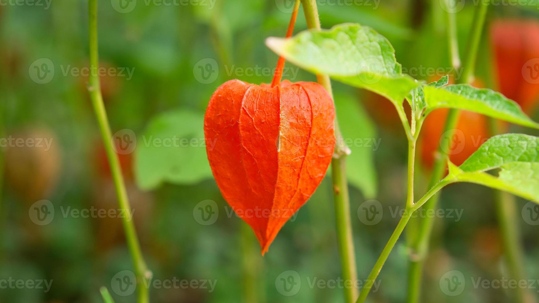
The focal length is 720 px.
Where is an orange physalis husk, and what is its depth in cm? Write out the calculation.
Location: (268, 149)
Edges: (262, 253), (275, 86)
Apparent span = √((275 − 262)² + (253 − 86)²) = 168 px
Physical span ≈ 5.8 cm
Distance = focal length × physical span ÷ apparent span = 720 × 5.8 ÷ 168 = 24.9 cm
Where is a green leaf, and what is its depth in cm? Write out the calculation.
Location: (349, 58)
Edges: (268, 38), (420, 83)
Apparent span = √((420 − 268)² + (83 − 38)²) = 159 px
Physical span ≈ 4.6 cm
Distance = focal length × physical span ÷ apparent span = 720 × 4.6 ÷ 159 = 20.8 cm
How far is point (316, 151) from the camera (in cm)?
24.7
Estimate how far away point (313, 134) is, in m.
0.245
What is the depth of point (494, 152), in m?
0.230
